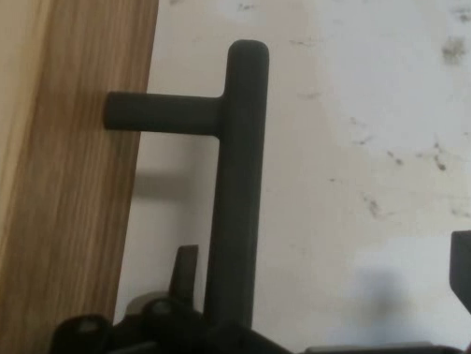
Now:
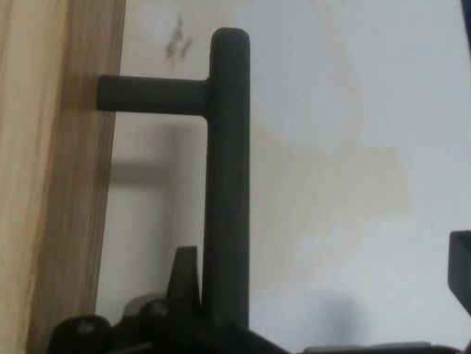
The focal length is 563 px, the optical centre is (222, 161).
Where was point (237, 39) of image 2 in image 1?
moved
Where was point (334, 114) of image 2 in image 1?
out of view
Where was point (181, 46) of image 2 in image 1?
out of view
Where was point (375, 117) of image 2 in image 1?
out of view
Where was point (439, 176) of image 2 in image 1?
out of view
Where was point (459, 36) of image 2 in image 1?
out of view
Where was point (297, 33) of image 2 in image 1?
out of view
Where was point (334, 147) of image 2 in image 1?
out of view
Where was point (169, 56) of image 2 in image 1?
out of view
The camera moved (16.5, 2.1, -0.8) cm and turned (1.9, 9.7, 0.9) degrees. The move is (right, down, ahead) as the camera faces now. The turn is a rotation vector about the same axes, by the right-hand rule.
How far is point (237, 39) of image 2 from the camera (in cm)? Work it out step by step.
In image 1: it moved, so can't triangulate
Estimated depth: about 18.8 cm
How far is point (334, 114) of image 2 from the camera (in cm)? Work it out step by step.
In image 1: out of view, so can't triangulate
Estimated depth: about 28.9 cm
